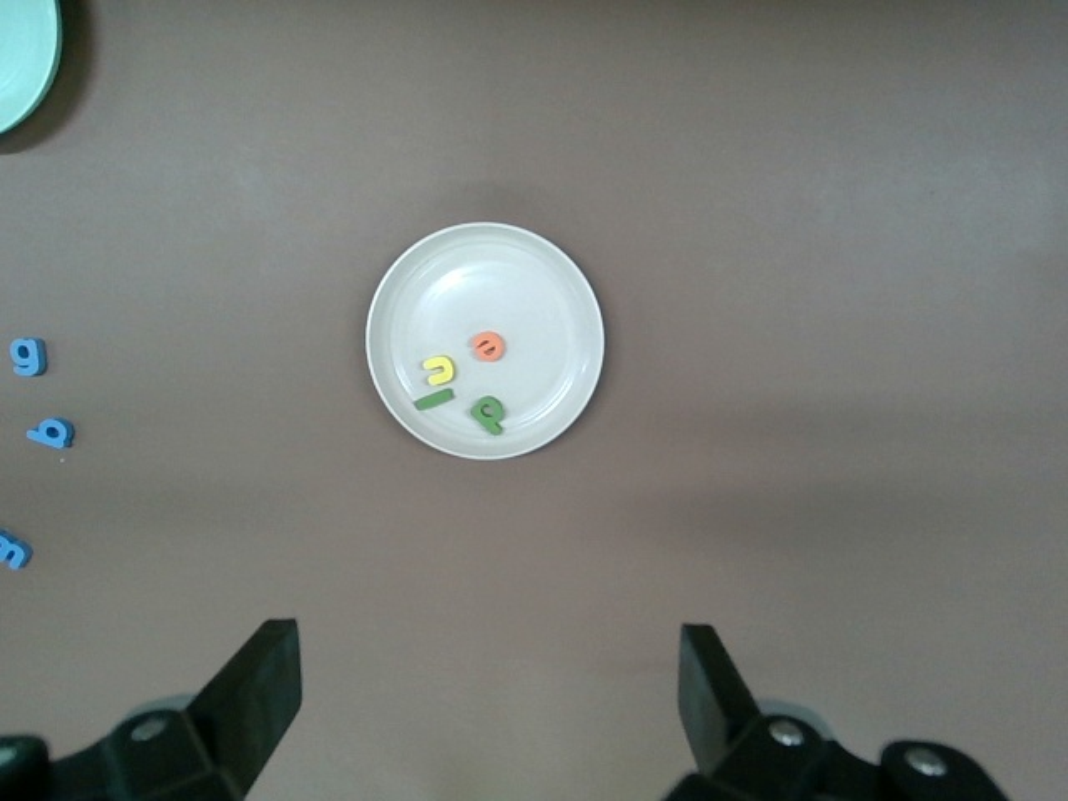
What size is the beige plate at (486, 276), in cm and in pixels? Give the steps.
Real size ≈ 19.9 cm
Edges: (366, 341), (604, 341)
Size in pixels = 604 − 366 = 238 px
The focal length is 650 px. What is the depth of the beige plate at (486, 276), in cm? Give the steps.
Distance from the camera = focal length × real size / size in pixels = 650 × 19.9 / 238 = 54.3 cm
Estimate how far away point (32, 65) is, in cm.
51.7
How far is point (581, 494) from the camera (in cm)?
59.0
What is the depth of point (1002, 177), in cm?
53.5
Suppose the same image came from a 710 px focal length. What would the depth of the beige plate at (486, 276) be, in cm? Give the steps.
Distance from the camera = focal length × real size / size in pixels = 710 × 19.9 / 238 = 59.4 cm
